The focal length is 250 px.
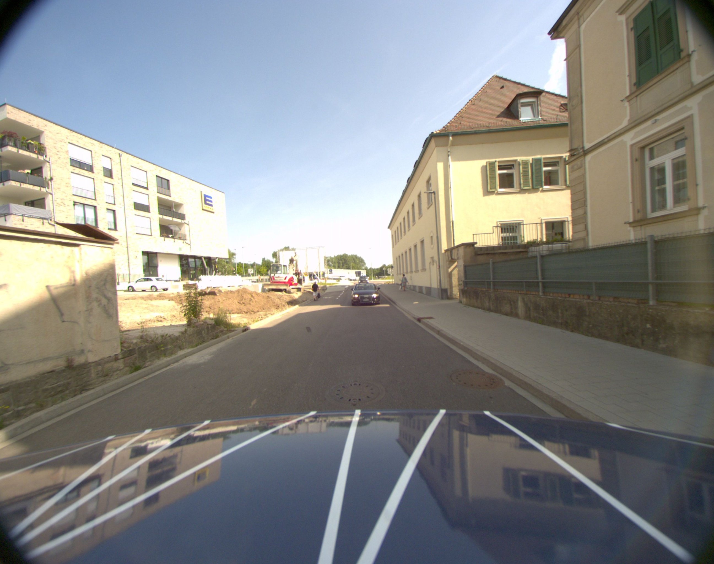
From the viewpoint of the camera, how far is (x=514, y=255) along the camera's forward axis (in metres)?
11.4

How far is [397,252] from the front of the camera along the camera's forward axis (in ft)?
106

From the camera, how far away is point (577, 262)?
17.9 ft

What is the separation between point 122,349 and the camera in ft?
16.6

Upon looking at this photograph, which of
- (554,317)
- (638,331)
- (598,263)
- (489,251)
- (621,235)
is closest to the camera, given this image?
(638,331)

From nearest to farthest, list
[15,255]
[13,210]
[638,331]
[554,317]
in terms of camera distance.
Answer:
[15,255]
[638,331]
[554,317]
[13,210]

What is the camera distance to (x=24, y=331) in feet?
11.5

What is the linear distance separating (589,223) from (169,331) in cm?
1423

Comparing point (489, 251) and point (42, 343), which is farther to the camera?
point (489, 251)

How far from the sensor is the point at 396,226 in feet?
105

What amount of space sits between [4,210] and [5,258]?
111ft

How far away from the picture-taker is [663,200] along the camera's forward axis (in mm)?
7124

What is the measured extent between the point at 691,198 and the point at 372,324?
8899 millimetres

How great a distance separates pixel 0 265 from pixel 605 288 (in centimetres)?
944

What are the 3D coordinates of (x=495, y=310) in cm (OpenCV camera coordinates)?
(473, 88, 861)

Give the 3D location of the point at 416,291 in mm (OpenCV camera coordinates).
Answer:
(5102, 566, 22220)

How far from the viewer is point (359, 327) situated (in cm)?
925

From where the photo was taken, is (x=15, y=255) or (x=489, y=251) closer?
(x=15, y=255)

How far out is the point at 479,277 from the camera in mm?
10146

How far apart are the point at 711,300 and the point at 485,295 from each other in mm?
5941

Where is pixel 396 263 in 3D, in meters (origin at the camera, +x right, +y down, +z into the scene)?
(5.22, -2.83, 34.25)

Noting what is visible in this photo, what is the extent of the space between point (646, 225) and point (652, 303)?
4742mm

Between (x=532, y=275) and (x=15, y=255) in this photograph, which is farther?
(x=532, y=275)
